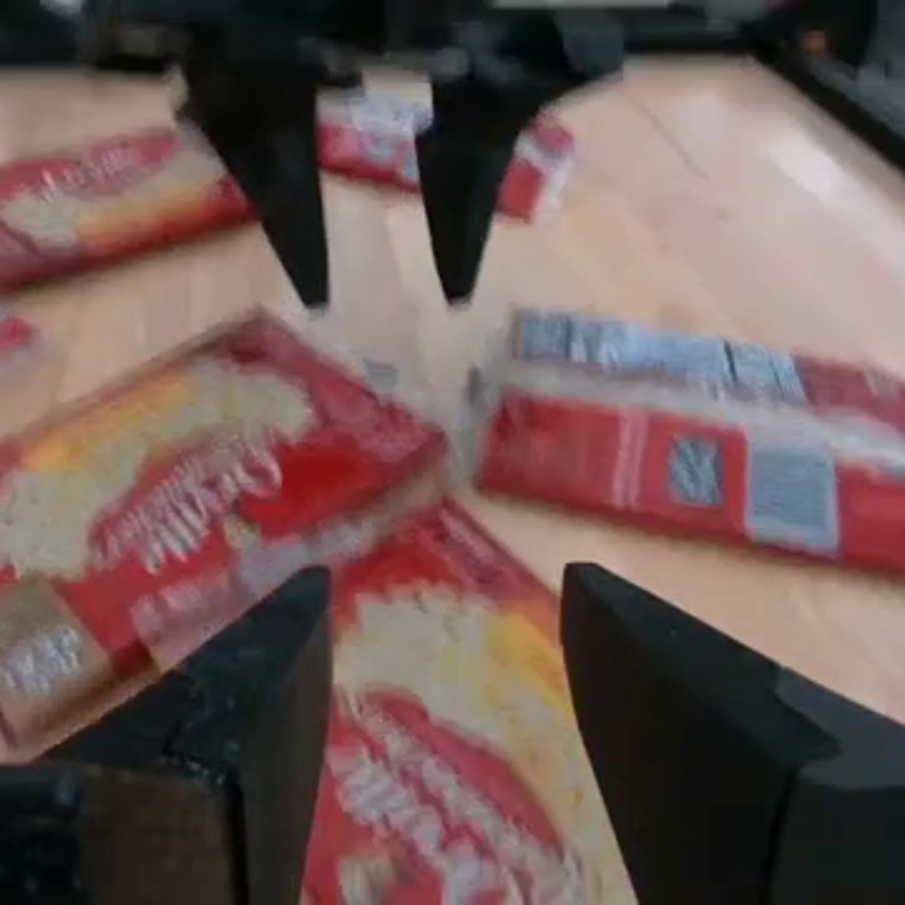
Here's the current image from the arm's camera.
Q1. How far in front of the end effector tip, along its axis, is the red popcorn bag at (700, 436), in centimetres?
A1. Close to 16.6 centimetres.

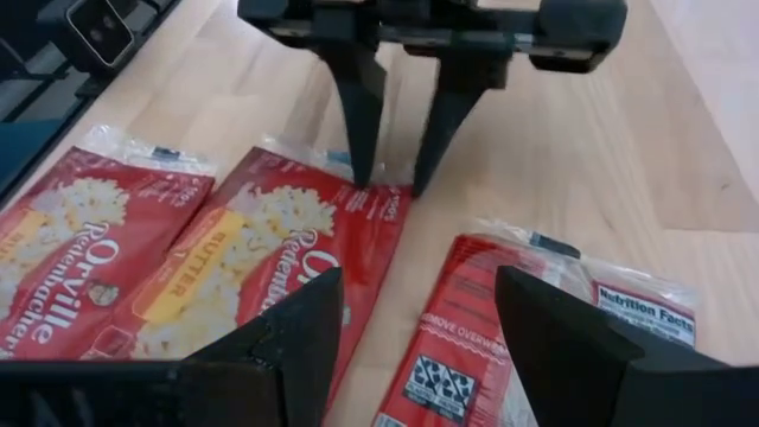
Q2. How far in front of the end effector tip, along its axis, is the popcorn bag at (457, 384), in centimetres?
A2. Close to 1.2 centimetres.

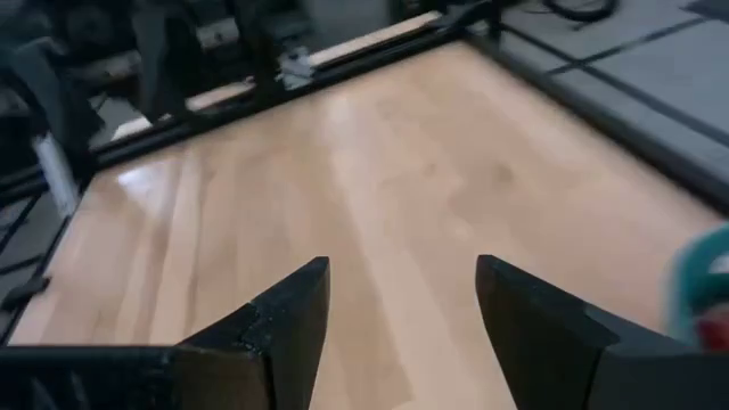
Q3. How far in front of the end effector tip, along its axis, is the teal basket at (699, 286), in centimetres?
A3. Close to 7.1 centimetres.

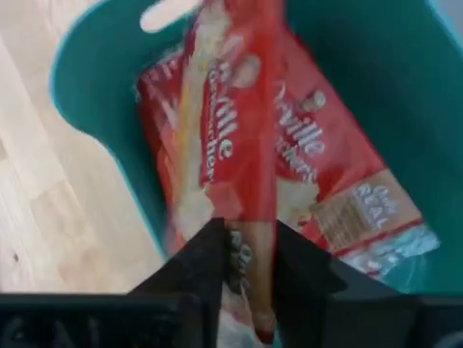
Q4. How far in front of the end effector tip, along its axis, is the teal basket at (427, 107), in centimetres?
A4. Close to 7.1 centimetres.

